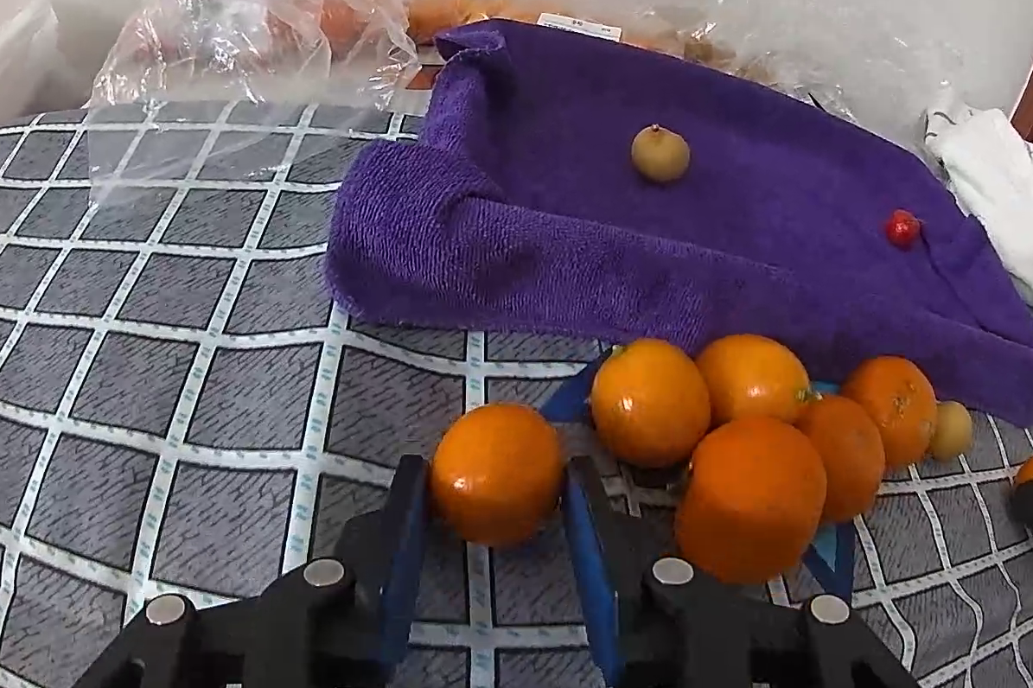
With the purple towel at 678,247 as the goal, is the required motion of the small red fruit at 902,227 to the left or to the right in the image?
A) left B) right
=> A
The small brownish fruit at 660,154 stays put while the orange at 498,474 is moved to it. Is that move closer to the camera or farther from the camera?
A) farther B) closer
=> A
Choose farther or closer: relative to the camera, which way must the small red fruit at 902,227 move to reach the orange at 498,474?
A) farther B) closer
=> B
To get to the purple towel at 678,247, must the orange at 498,474 move right or left in the picture?
A) right B) left
=> A
Hey, can you tell me whether the small red fruit at 902,227 is closer to the camera or farther from it than the purple towel at 678,247?
A) farther B) closer
=> A
Is the width of the orange at 498,474 too great for fingers that open to 53 mm?
A) Yes B) No
=> B
Which direction in the image, down or up, should the checked cloth at 98,359 be moved toward the orange at 498,474?
A) up B) down
=> B
The small red fruit at 902,227 is fixed in place. Closer to the camera or farther from it: which way does the checked cloth at 98,359 have to go to reach it?
A) farther B) closer
=> A
